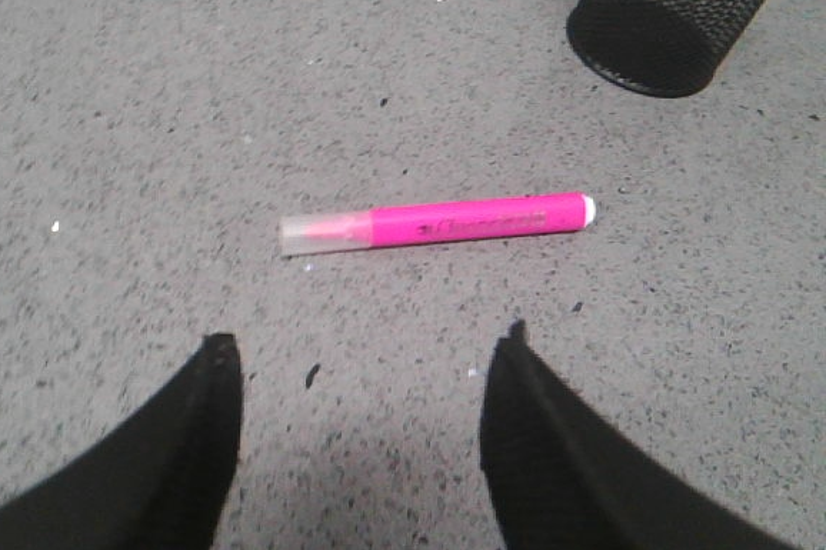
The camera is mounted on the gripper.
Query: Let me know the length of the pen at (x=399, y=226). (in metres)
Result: 0.131 metres
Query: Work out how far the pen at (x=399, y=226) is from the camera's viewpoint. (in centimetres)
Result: 27.6 centimetres
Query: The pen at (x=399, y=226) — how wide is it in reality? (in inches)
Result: 0.6 inches
